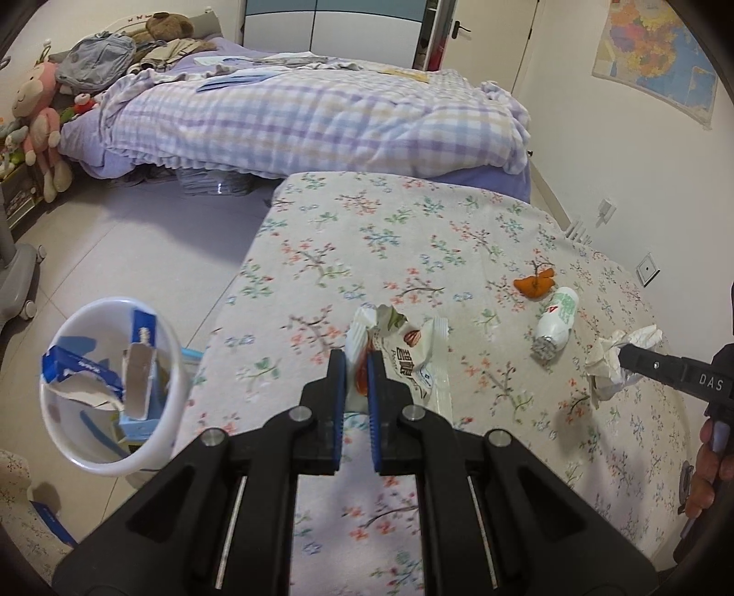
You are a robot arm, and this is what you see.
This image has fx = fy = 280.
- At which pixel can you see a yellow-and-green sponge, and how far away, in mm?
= no yellow-and-green sponge in this image
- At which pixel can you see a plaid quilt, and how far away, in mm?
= (321, 119), 443 millimeters
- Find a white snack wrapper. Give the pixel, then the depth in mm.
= (408, 358), 128 millimeters
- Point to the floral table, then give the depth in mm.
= (390, 239), 314 millimeters
